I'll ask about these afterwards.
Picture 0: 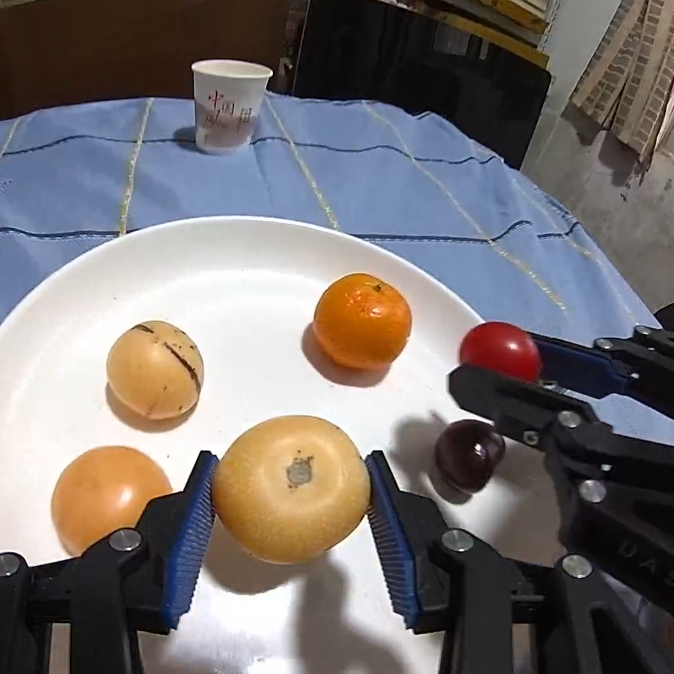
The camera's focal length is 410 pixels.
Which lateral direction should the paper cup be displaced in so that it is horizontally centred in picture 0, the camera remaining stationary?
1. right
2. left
1.
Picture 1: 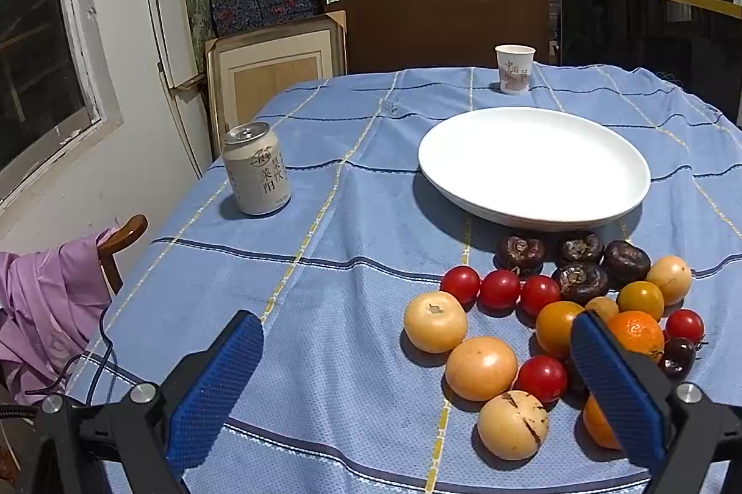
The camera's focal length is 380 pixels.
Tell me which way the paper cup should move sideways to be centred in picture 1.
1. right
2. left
2.
